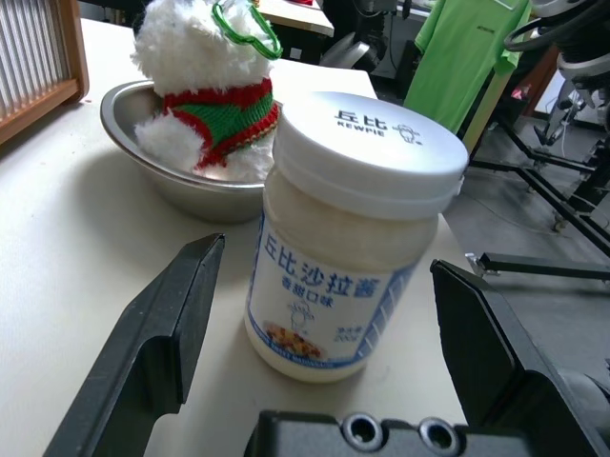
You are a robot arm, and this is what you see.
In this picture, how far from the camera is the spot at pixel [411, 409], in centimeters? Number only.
16.2
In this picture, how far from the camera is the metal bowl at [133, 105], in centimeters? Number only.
25.9
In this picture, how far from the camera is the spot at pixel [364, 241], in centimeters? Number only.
11.7
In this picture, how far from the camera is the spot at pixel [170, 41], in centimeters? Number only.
20.4
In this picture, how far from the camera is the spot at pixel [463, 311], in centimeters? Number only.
9.1
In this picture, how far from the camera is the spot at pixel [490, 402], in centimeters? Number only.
7.5
